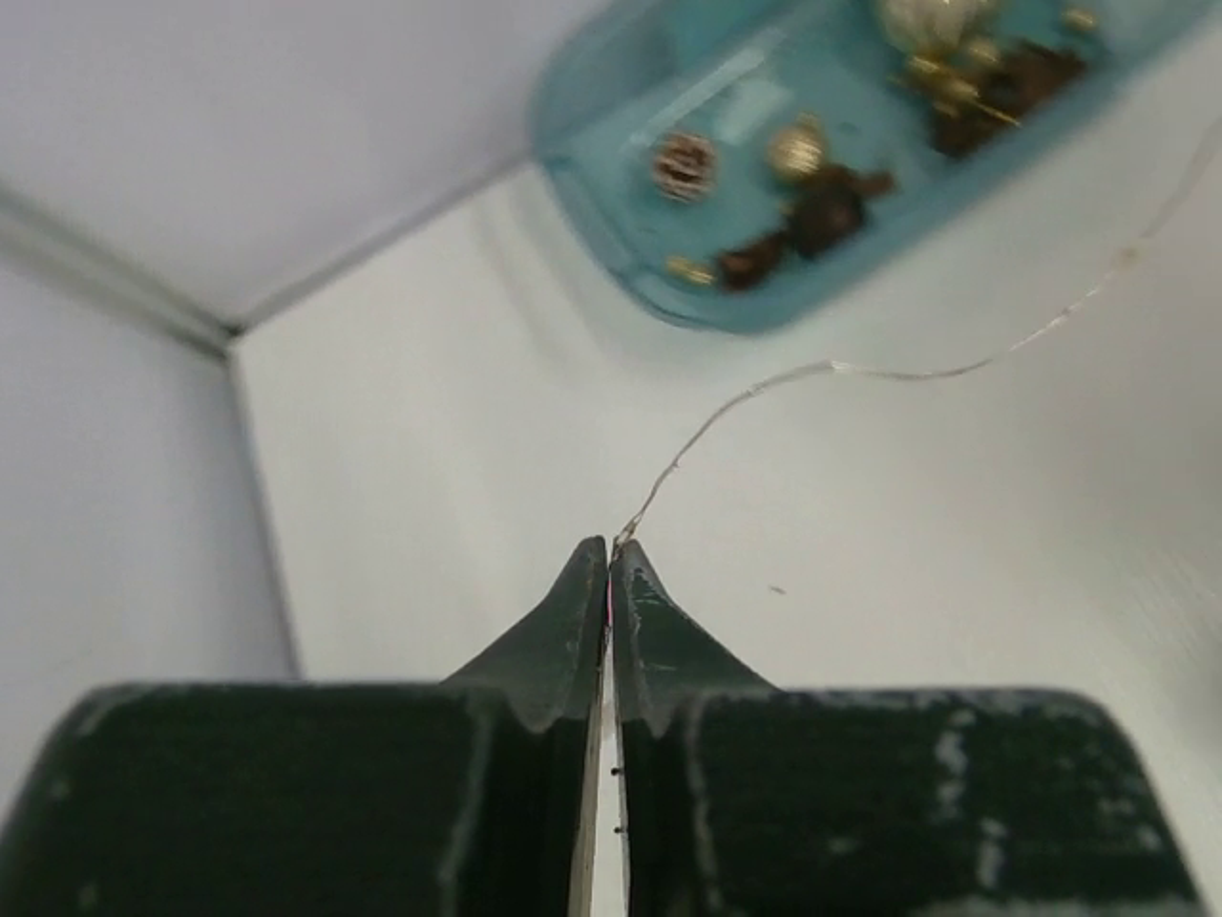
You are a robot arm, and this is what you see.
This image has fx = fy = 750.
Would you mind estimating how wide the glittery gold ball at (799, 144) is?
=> 3.7 cm.
